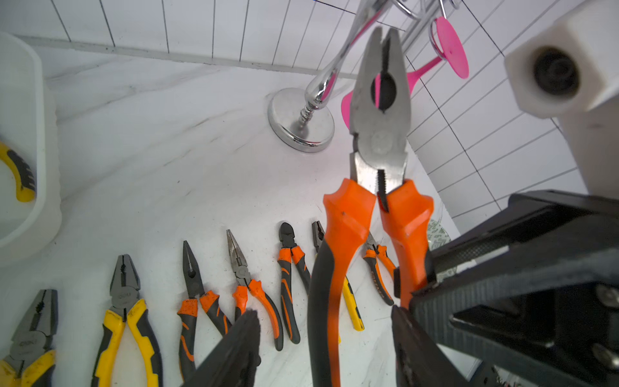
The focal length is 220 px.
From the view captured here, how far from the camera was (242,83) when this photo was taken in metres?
0.445

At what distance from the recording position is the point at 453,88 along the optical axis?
1.929 feet

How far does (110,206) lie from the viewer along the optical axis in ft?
0.882

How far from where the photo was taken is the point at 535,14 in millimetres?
446

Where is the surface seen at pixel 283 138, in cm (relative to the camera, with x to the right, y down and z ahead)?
(-7.2, -10.3, 42.9)

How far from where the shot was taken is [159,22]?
371mm

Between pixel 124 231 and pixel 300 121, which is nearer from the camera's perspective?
pixel 124 231

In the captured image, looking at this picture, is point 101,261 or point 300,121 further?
point 300,121

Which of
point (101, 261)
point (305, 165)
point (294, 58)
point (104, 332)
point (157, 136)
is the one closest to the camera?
point (104, 332)

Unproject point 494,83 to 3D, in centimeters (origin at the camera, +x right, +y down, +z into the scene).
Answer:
(41.6, -25.0, 52.0)

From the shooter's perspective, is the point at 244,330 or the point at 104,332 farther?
the point at 104,332

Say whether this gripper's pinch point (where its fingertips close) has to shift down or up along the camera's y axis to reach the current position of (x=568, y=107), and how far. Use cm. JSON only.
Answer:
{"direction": "up", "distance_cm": 7.6}

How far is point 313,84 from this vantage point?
0.403 m

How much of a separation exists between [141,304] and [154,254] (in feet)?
0.179

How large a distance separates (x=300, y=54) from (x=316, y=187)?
13.48 inches

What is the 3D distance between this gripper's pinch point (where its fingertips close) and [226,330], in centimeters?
22.4

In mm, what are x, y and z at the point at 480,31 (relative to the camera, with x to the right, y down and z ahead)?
(383, -364, 518)

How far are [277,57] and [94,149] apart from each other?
1.320 ft

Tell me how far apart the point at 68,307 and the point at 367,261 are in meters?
0.389

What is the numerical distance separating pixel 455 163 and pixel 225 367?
0.704 m

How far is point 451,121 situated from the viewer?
0.606 meters

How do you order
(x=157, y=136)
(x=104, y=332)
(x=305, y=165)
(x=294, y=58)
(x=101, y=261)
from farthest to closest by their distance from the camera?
1. (x=294, y=58)
2. (x=305, y=165)
3. (x=157, y=136)
4. (x=101, y=261)
5. (x=104, y=332)

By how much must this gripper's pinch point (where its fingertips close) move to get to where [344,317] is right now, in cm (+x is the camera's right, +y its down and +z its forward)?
(4.0, 13.5, 25.5)

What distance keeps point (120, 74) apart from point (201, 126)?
0.436ft

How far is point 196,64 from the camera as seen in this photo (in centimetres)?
41.2

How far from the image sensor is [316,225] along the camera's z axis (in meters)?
0.377

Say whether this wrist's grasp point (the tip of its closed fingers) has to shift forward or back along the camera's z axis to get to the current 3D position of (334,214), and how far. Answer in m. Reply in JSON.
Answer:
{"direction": "back", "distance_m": 0.020}
